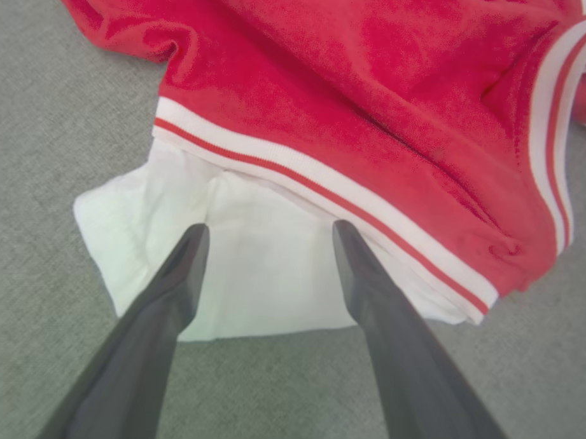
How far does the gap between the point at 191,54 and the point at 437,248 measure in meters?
0.131

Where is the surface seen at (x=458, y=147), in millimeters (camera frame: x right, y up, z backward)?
(67, 29, -126)

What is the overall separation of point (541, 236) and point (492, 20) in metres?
0.094

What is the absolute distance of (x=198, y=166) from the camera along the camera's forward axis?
128 mm

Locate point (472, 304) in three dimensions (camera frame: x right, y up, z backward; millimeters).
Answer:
(71, -34, -125)

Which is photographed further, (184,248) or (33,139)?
(33,139)

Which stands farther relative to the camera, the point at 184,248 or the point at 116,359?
the point at 184,248

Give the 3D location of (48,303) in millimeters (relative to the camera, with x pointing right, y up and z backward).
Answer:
(-99, -34, -122)

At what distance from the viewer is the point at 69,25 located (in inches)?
5.99

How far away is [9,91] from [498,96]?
23.5 centimetres

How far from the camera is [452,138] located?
0.412ft

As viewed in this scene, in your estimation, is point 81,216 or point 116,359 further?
point 81,216

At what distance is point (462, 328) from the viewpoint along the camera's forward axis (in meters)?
0.138

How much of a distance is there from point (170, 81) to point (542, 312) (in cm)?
20.0

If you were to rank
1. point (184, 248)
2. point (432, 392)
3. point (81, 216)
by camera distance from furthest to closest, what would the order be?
point (81, 216) > point (184, 248) > point (432, 392)

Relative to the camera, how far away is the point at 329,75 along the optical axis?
12.6cm

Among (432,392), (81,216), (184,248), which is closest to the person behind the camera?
(432,392)

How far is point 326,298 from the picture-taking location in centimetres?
12.8

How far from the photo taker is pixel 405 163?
13.1 cm

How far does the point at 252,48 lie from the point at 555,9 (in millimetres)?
159

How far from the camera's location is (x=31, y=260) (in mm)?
125

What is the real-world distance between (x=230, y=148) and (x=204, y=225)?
44 millimetres

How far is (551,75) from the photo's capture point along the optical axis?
0.127m
